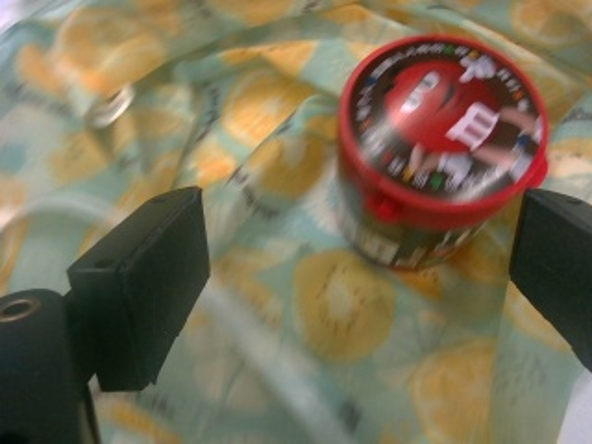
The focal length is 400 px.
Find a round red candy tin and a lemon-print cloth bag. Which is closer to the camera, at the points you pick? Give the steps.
Round red candy tin: pixel (443, 124), depth ≈ 12.1 cm
Lemon-print cloth bag: pixel (154, 97), depth ≈ 18.7 cm
Compare the depths: 12.1 < 18.7
Closer to the camera: round red candy tin
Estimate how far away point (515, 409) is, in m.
0.116
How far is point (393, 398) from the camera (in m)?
0.148
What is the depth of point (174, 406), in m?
0.119
